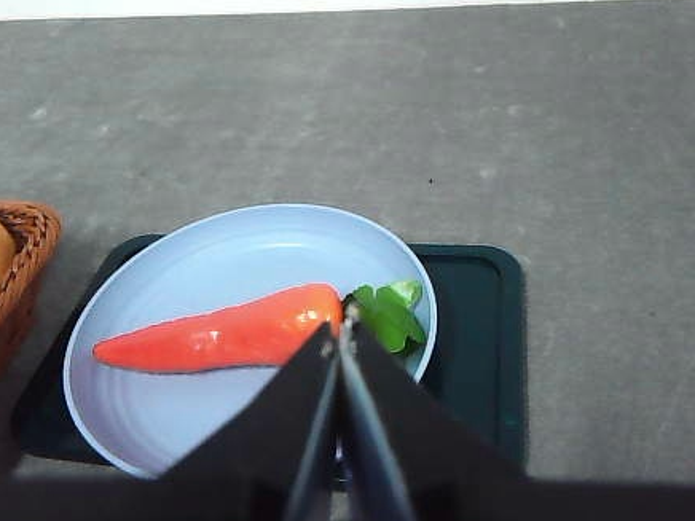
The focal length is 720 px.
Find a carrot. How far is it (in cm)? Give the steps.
Position in the image: (217, 332)
Edge pixels: (125, 369), (342, 311)
Size in the image = √((342 − 125)² + (369 − 311)²) = 225 px
Physical size ≈ 12.4 cm
Depth = focal length × physical size / size in the image = 720 × 12.4 / 225 = 39.7 cm
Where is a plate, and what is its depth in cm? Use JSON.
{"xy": [217, 254], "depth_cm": 45.9}
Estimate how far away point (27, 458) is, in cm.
37.9
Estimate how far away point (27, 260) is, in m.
0.41
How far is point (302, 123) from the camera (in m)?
0.61
